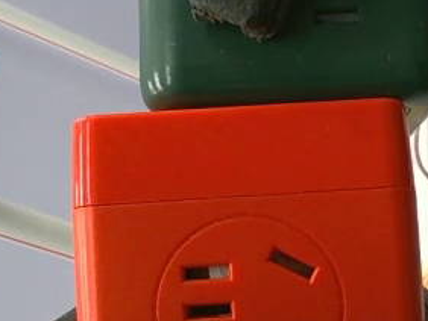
The actual distance between the surface at x=267, y=195 and the surface at x=130, y=176 is close to 0.02 meters.
The straight-line distance between the surface at x=89, y=156 and the red cube socket @ x=248, y=276 is 0.03 meters.
Looking through the camera, the surface at x=89, y=156 is about 0.10 meters away.
distance from the surface at x=342, y=317 to the surface at x=349, y=161 is roughly 0.03 meters
The camera depth at the surface at x=130, y=176 is 0.10 meters.
